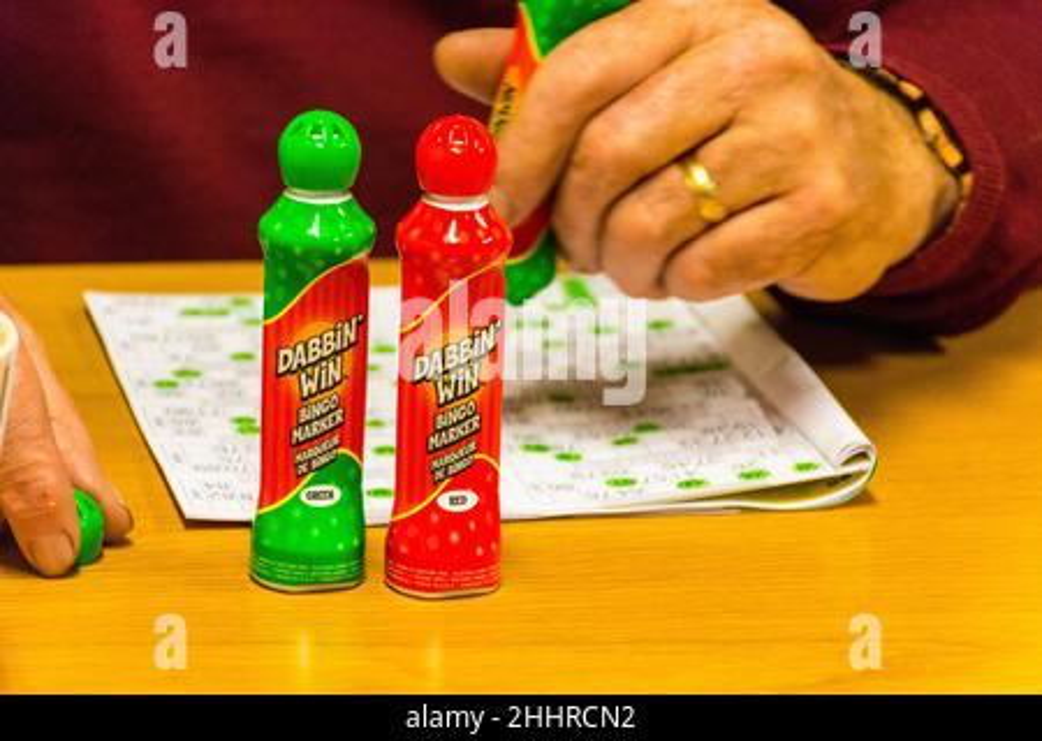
* **depth at the green plastic cap at x=320, y=151 (centimeters):** 88.5
* **the text bingo marker at x=316, y=362 vs the bingo paper sheet at x=559, y=408 farther:** bingo paper sheet
* **the gold ring depth value (centimeters):** 103.6
* **lens-to-red plastic cap at x=457, y=158 distance (centimeters):** 88.9
* **depth reading for the spot at pixel x=920, y=510 (centimeters):** 100.1
* **camera range to the spot at pixel x=867, y=191 (centimeters):** 106.5
* **camera range to the spot at pixel x=742, y=244 (centimeters):** 104.2
